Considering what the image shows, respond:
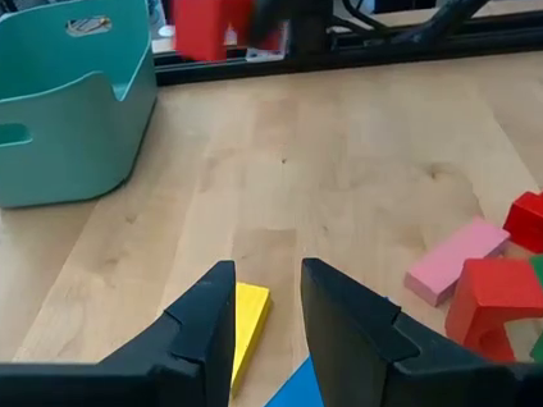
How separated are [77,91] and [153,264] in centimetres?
14.7

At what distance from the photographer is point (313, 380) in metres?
0.226

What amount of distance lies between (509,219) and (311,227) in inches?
5.28

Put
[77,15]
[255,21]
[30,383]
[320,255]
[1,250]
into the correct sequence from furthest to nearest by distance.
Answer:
[77,15] → [1,250] → [320,255] → [255,21] → [30,383]

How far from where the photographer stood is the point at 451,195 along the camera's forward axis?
0.346 m

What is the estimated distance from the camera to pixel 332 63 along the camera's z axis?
0.536m

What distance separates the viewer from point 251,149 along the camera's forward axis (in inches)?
16.79

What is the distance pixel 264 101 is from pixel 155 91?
142 mm

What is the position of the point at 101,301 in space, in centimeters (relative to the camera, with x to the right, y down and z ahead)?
(-12.6, 7.3, 29.5)

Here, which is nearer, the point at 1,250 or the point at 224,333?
the point at 224,333

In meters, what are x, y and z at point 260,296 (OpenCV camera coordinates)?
(-0.008, 0.061, 0.271)

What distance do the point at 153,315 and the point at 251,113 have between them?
0.908 feet

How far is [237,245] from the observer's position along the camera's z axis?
0.326m

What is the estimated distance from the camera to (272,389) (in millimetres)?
237

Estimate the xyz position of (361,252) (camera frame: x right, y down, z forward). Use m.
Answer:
(0.065, 0.036, 0.309)

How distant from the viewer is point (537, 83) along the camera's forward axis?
18.10 inches

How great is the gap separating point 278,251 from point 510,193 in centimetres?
18.7

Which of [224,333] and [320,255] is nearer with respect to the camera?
[224,333]

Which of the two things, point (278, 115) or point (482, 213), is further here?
point (278, 115)

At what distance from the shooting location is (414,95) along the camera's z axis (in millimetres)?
470

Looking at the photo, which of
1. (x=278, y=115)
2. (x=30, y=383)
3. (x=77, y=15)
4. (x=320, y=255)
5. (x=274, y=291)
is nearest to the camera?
(x=30, y=383)

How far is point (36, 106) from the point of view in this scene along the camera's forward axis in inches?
11.89

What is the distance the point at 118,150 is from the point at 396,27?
394 mm
